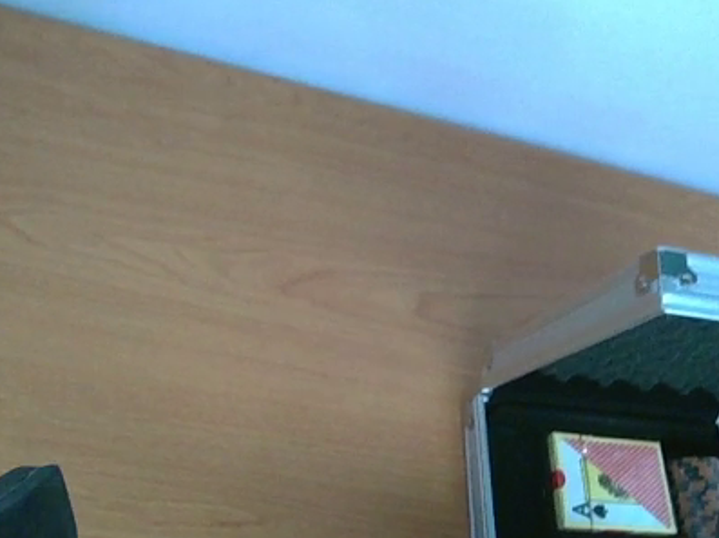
**Which way should the gripper drift, right or left, to bump into the red-backed card deck at (611, 486)?
(A) left
(B) right**
(B)

**If a horizontal line swept up the image from its bottom edge, which would it touch first, the case lid at (696, 330) or the red-backed card deck at (611, 486)?
(A) the case lid
(B) the red-backed card deck**
(B)

**Which side of the frame, left or right, holds the red-backed card deck at (611, 486)?
(A) right
(B) left**
(A)

